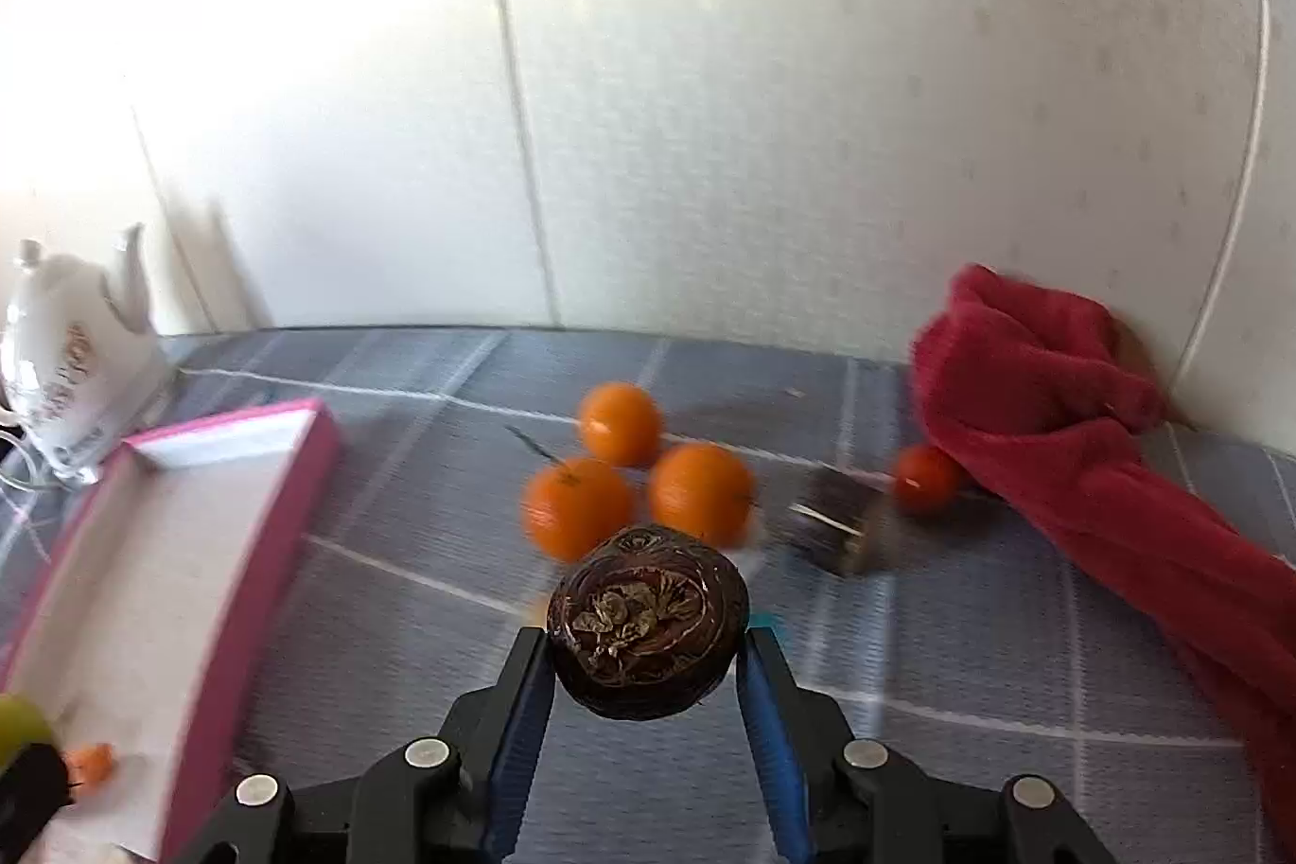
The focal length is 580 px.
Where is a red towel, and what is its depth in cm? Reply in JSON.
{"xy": [1130, 509], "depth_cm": 16.0}
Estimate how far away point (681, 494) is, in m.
0.20
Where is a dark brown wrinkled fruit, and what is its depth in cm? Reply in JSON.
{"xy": [648, 623], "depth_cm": 11.1}
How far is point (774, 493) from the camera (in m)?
0.24
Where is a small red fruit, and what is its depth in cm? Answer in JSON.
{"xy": [927, 478], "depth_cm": 21.2}
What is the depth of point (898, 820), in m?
0.06
